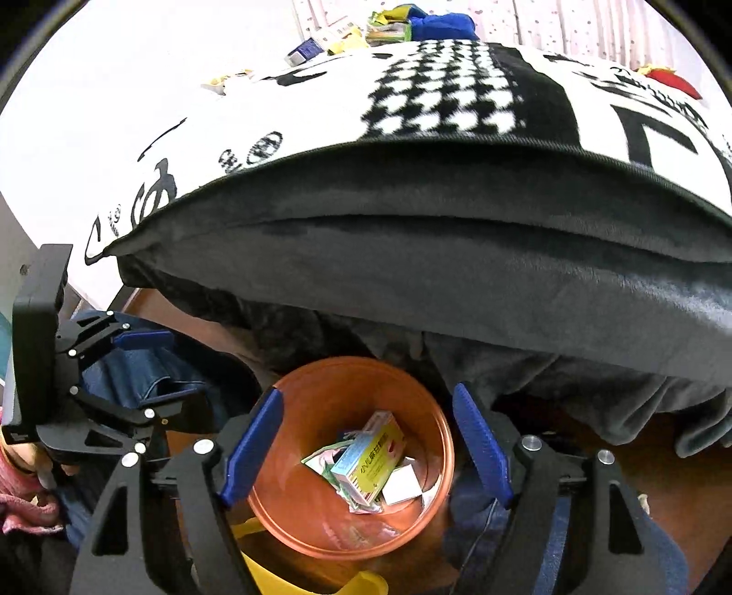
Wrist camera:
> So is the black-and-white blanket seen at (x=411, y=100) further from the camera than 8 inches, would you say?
no
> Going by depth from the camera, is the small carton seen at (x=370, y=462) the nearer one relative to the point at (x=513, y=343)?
no
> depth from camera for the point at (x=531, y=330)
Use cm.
16.1
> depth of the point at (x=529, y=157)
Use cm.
8.9
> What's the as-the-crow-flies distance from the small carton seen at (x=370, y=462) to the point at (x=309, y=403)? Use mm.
128
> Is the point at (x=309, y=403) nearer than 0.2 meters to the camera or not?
no
